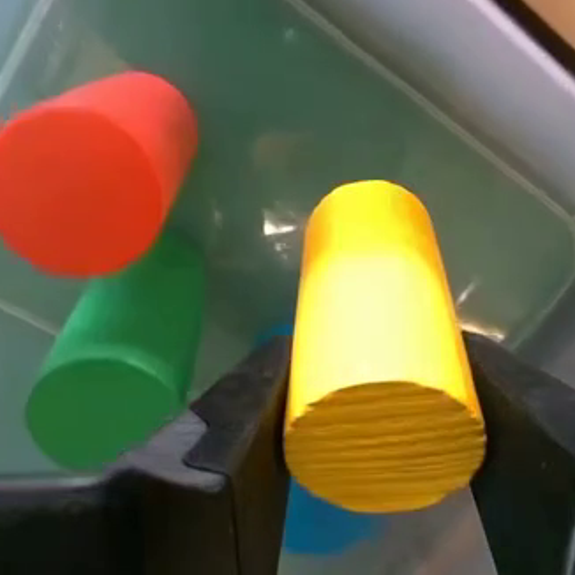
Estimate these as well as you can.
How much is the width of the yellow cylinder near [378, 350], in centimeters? 3 centimeters
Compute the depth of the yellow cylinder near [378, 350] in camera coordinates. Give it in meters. 0.08 meters
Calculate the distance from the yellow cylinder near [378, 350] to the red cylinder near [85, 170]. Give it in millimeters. 57 millimeters
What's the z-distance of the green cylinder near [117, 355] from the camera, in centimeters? 11 centimeters
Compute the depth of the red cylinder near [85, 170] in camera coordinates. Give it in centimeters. 10 centimeters
